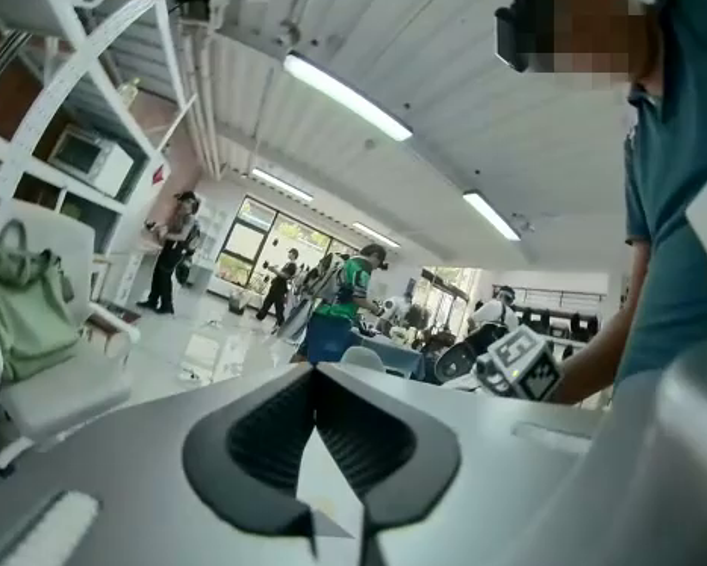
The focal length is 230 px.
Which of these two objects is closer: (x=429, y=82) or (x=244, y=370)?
(x=429, y=82)

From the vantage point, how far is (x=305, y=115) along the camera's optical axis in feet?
7.425

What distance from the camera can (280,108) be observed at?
2.184m

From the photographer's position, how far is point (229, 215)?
13.630 ft

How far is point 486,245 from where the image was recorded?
421.0 centimetres

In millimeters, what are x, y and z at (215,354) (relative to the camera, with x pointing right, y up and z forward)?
(-1405, -789, 2077)

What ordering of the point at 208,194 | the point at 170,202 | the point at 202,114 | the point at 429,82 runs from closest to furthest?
the point at 429,82 < the point at 202,114 < the point at 170,202 < the point at 208,194

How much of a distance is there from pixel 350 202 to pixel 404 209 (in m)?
0.996

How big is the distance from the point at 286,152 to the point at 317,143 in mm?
706

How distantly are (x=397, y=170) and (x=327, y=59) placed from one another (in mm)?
1716

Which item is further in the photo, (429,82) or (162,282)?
(162,282)

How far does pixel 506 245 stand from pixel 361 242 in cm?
292.1

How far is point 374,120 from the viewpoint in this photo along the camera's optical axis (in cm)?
163.1

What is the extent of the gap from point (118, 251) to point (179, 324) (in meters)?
1.356

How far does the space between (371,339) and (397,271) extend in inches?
130.60

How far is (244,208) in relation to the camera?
4.185 m

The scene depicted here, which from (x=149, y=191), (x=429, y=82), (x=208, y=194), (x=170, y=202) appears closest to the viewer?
(x=149, y=191)

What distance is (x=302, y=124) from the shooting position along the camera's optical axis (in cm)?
243.7

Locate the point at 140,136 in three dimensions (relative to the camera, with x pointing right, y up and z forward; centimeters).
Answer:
(-118.4, 81.5, 78.1)

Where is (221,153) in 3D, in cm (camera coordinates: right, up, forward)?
(-254.0, 254.4, 356.0)

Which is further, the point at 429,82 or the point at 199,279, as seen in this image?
the point at 199,279

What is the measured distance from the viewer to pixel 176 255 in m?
2.191

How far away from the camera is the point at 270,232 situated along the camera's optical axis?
171.51 inches
